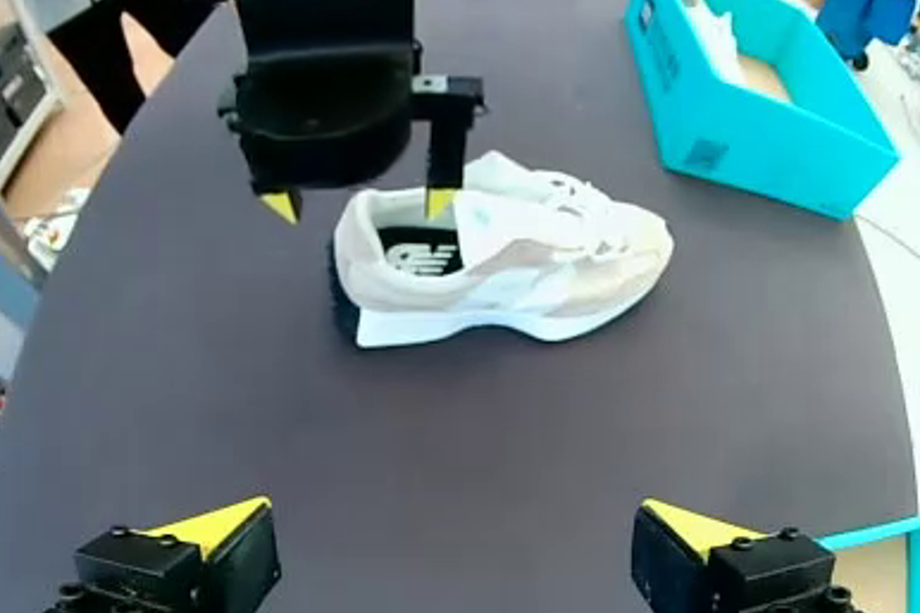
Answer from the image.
Query: With zero at the image's left edge, would a horizontal ruler reading at the shoe exceed one at the shoebox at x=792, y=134?
Result: No.
Query: After rotating the image a quarter turn to the left, would the shoe sit above or below the shoebox?
Result: Below.
Query: Going from the bottom of the image toward the top, which do you get to later: the shoebox or the shoe?
Result: The shoebox.
